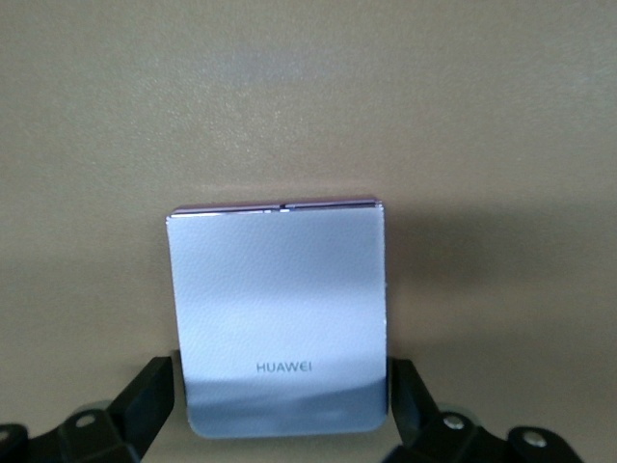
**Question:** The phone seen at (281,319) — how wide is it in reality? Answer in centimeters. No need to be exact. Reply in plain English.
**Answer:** Around 7 cm, I'd say.

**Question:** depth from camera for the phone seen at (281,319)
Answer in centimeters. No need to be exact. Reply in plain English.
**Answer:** Looks like 13 cm.

